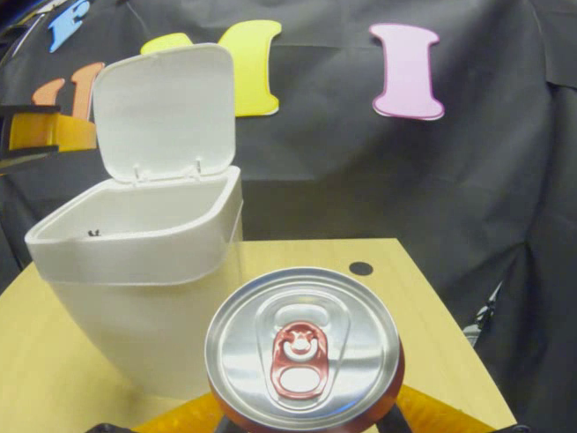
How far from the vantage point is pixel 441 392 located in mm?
277

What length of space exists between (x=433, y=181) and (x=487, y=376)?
1.691 feet

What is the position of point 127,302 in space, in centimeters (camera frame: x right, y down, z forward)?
(-14.2, 7.7, 20.2)

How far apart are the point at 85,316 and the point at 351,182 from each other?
595 millimetres

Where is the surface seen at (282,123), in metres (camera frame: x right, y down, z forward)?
(-0.017, -0.239, 0.597)

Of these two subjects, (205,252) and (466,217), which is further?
(466,217)

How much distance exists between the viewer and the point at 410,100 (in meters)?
0.530

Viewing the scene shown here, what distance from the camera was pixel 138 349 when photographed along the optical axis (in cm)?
23.5

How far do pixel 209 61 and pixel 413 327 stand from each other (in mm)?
550

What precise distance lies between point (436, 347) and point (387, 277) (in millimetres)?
220

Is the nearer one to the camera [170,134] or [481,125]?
[170,134]

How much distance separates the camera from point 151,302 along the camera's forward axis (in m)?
0.204

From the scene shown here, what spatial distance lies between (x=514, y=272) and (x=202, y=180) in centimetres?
86.1

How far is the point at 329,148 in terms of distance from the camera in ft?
2.004

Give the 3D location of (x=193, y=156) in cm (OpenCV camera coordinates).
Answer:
(-12.2, -9.1, 34.0)

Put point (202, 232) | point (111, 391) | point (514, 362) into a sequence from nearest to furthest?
point (202, 232), point (111, 391), point (514, 362)

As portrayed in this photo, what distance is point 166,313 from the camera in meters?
0.212

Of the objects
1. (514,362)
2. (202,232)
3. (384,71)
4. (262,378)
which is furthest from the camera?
(514,362)

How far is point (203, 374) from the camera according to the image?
26.2 centimetres

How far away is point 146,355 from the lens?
24.0 centimetres

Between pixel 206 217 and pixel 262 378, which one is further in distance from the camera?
pixel 206 217

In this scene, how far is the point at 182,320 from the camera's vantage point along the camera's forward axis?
8.63 inches

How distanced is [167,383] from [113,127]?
0.380 metres
